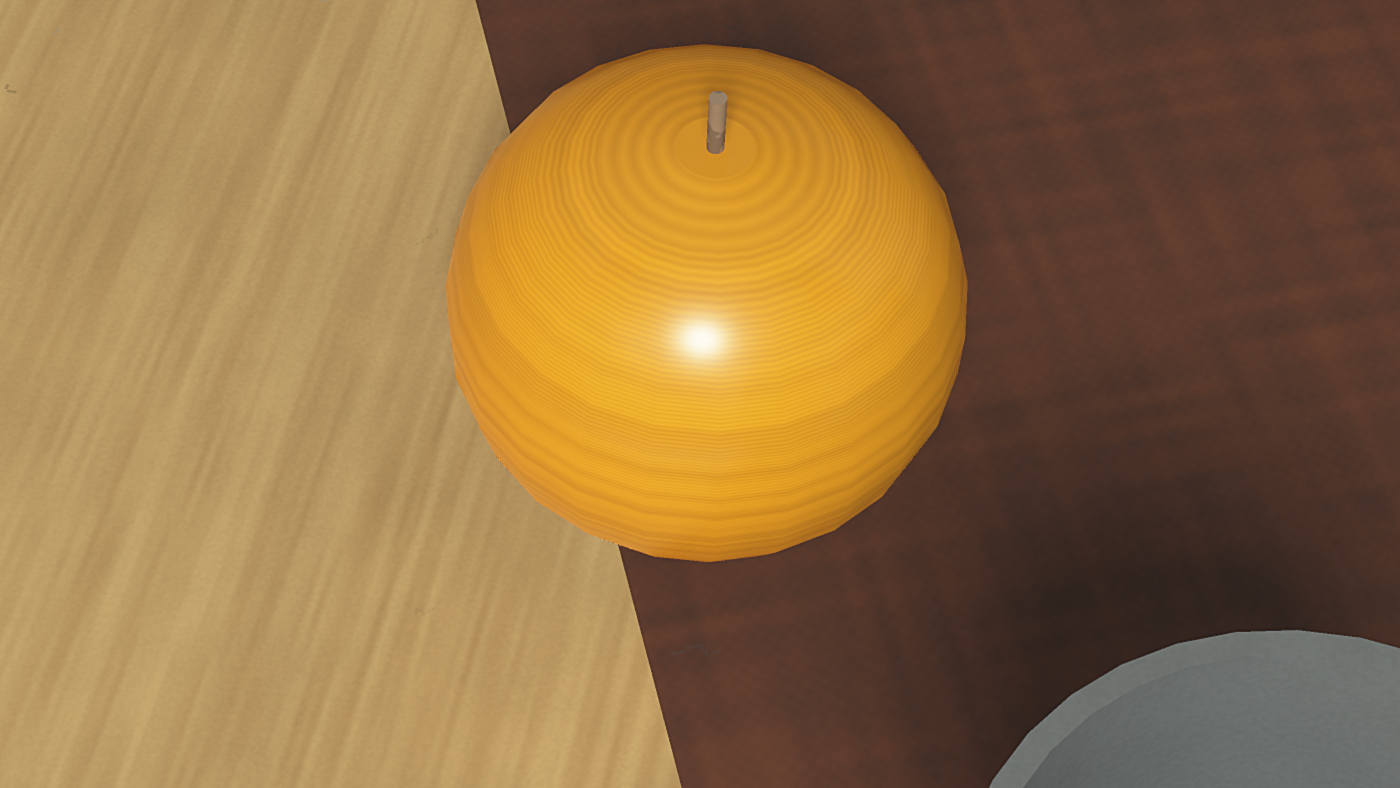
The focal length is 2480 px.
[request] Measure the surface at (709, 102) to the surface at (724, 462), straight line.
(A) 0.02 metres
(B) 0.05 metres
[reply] B
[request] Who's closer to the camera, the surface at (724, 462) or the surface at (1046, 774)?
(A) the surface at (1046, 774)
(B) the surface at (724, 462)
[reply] A
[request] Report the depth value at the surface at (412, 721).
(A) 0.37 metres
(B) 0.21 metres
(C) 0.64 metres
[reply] A
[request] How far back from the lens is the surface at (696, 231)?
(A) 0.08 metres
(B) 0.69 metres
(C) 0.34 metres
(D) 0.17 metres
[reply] C
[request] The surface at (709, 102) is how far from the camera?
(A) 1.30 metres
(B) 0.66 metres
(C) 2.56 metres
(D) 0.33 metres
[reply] D
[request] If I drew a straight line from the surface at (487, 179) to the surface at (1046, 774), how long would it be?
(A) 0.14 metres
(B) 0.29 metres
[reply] A
